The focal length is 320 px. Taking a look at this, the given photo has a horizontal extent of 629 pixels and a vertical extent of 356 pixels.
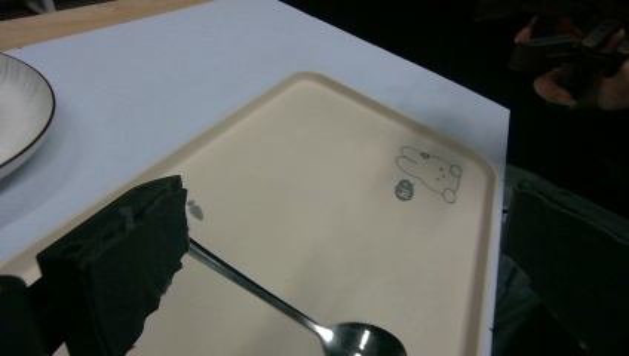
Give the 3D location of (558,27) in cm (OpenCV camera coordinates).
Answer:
(22.6, -14.0, 29.6)

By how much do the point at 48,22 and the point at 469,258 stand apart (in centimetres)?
54.5

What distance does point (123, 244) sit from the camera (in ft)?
0.203

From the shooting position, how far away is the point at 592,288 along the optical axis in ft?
0.209

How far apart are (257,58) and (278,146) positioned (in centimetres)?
17.6

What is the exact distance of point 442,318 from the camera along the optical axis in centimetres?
23.1

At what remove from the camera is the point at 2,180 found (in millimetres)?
220

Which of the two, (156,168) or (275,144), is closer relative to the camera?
(156,168)

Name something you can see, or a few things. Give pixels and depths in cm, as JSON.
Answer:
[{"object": "spoon", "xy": [255, 289], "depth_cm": 21.0}, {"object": "tray", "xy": [476, 157], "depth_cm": 37.7}]

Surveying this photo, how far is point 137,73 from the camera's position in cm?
34.0

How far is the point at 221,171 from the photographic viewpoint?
27.3 cm

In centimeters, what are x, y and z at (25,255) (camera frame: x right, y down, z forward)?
(-16.4, 4.4, 18.1)

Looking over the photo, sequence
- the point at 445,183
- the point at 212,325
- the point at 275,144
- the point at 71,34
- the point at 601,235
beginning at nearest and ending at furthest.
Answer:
the point at 601,235 → the point at 212,325 → the point at 275,144 → the point at 445,183 → the point at 71,34

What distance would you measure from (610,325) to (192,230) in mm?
220

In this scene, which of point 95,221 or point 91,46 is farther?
point 91,46

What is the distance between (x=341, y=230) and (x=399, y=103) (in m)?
0.247

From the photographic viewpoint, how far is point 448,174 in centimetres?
35.2

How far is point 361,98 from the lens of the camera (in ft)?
1.326
